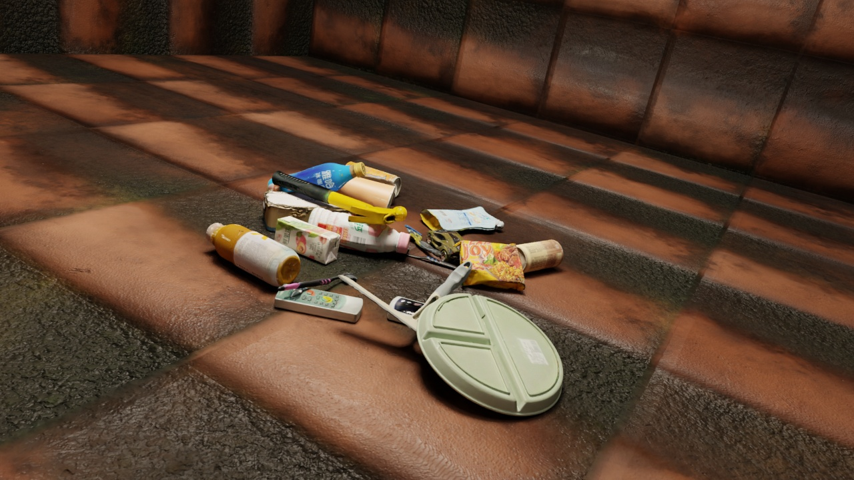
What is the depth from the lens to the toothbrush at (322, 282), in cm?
100.8
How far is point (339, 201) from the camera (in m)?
1.207
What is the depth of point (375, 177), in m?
1.516
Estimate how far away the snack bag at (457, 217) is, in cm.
142.6
